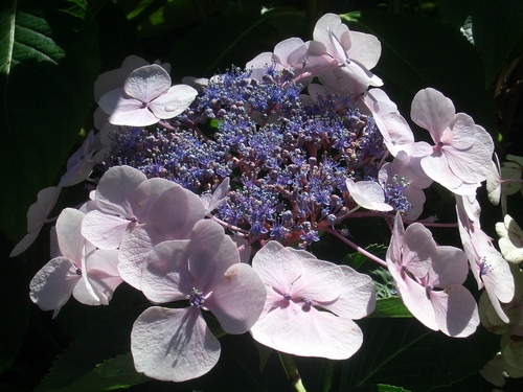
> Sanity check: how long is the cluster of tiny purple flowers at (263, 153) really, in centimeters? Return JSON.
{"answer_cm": 10.1}
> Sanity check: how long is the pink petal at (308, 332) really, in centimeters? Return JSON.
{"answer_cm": 3.2}
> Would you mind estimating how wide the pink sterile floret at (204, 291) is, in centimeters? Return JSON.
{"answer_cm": 4.7}
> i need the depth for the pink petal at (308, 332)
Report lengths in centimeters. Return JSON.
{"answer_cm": 30.0}
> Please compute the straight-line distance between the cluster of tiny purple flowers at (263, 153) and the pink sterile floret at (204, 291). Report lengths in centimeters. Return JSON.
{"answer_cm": 5.9}
